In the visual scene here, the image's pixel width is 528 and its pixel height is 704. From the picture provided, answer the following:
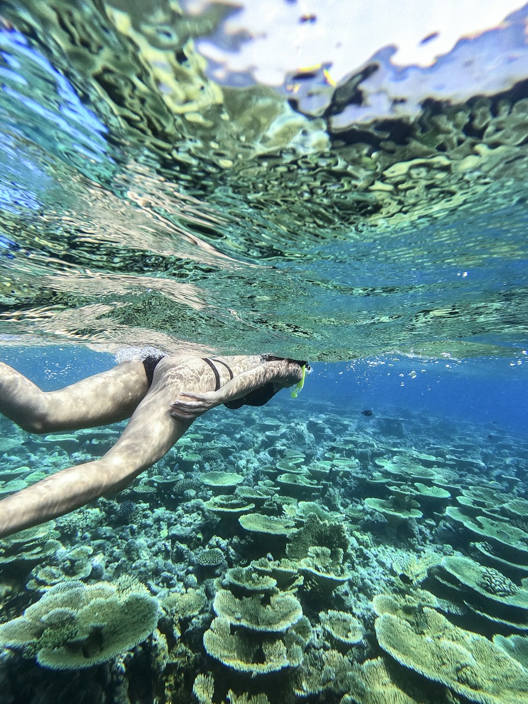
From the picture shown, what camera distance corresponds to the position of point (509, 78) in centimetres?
290

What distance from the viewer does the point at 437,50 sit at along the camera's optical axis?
8.99 feet

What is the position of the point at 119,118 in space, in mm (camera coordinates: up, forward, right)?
(2527, 3227, -1569)

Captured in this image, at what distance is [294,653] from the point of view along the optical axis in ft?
12.6

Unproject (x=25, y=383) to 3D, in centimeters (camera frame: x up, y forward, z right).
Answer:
(-41, 395, -317)

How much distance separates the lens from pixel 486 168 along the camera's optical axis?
3887 millimetres

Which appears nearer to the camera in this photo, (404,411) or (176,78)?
(176,78)

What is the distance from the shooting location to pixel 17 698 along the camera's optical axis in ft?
10.0

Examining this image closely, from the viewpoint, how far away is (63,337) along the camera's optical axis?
13.9 meters

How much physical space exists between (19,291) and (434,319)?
40.8 ft

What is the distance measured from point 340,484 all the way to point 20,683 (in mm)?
9229

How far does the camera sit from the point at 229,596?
468cm

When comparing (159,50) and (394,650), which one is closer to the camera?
(159,50)

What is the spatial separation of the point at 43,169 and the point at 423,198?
5.27 metres

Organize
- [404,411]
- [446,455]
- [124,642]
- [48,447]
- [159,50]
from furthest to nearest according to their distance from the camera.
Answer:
[404,411], [446,455], [48,447], [124,642], [159,50]

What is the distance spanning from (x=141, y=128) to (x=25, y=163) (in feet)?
5.63

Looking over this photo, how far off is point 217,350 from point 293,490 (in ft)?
24.3

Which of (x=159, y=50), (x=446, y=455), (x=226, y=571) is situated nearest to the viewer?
(x=159, y=50)

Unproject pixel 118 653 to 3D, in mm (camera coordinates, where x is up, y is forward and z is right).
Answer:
(-3306, 3268, -1595)

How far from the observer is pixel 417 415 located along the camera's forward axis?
133 feet

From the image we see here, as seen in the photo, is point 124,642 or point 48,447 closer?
point 124,642

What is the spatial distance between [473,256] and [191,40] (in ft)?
20.2

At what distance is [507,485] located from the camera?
14625mm
